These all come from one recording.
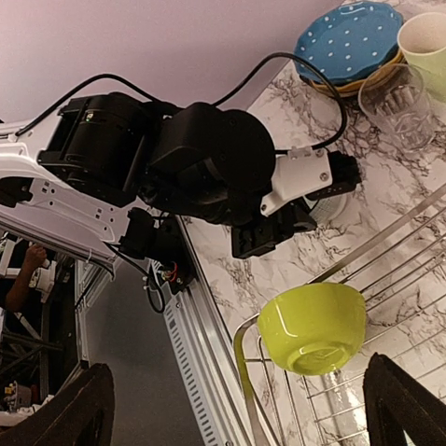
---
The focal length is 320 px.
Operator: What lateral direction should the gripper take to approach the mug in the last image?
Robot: right
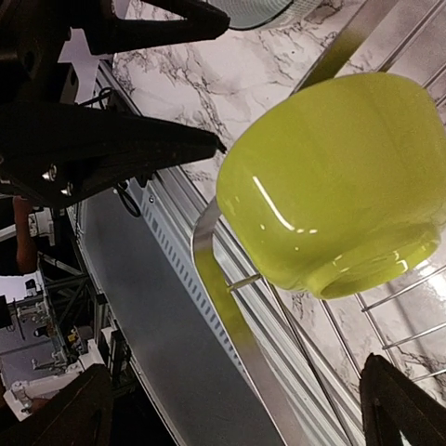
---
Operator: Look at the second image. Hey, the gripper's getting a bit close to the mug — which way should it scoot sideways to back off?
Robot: left
